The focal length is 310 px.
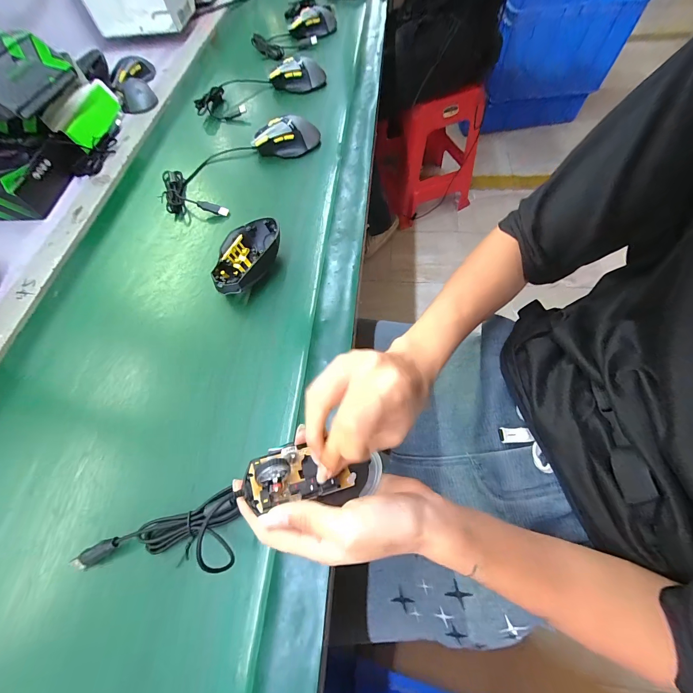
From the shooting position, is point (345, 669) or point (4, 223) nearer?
point (345, 669)

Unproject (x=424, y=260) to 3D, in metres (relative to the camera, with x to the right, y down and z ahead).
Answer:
(0.338, -0.372, 1.317)

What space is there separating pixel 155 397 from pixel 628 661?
472mm

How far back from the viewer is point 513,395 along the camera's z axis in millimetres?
342

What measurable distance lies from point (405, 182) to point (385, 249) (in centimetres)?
65.2

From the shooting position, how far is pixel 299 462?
0.258 m

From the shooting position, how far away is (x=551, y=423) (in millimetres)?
294

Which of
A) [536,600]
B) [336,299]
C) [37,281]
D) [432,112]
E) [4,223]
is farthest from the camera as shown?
[432,112]

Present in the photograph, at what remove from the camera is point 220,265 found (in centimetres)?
40.2

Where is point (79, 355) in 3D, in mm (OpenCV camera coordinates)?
(-337, 11, 386)

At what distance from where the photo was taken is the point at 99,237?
47.6 cm

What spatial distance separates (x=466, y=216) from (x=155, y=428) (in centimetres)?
152.7

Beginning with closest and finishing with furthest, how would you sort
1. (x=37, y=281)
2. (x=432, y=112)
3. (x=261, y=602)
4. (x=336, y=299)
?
(x=261, y=602), (x=336, y=299), (x=37, y=281), (x=432, y=112)

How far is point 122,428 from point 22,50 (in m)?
0.621

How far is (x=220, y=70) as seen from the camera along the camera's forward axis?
83.1 cm

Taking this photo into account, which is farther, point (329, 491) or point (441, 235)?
point (441, 235)

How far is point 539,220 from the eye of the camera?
0.302 metres

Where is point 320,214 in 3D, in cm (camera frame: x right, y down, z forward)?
(-4.1, -20.4, 47.4)

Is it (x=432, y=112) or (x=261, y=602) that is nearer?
(x=261, y=602)

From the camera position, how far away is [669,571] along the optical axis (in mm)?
262

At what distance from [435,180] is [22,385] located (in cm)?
150.1

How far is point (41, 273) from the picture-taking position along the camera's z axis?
0.447 m

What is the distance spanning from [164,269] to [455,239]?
121.3 cm
